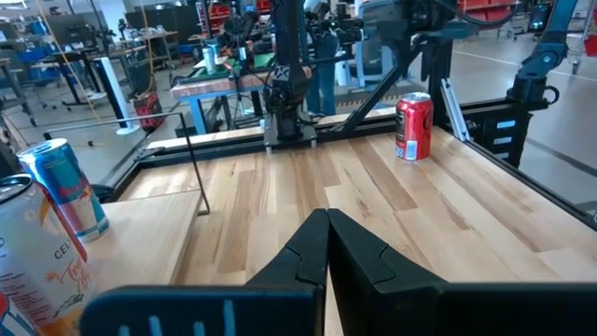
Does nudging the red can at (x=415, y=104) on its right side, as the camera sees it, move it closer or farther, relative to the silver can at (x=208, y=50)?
closer
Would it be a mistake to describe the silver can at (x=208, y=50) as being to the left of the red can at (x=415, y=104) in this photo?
no
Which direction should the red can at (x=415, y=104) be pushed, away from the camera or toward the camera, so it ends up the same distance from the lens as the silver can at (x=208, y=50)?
away from the camera
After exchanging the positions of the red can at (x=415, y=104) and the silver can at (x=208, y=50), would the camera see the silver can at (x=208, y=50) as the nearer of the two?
yes
